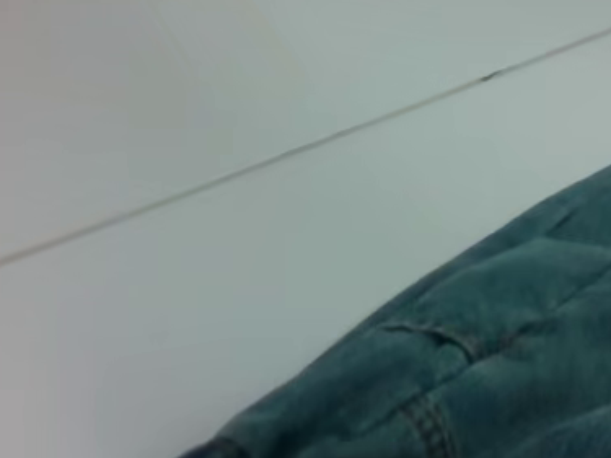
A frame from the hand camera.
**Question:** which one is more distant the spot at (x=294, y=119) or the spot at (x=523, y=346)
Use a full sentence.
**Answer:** As for the spot at (x=294, y=119) and the spot at (x=523, y=346), the farther away is the spot at (x=294, y=119).

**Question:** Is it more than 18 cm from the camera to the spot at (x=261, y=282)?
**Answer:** Yes

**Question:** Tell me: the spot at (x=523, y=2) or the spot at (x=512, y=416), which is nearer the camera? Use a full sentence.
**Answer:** Comparing the spot at (x=523, y=2) and the spot at (x=512, y=416), the smaller distance from the camera belongs to the spot at (x=512, y=416).

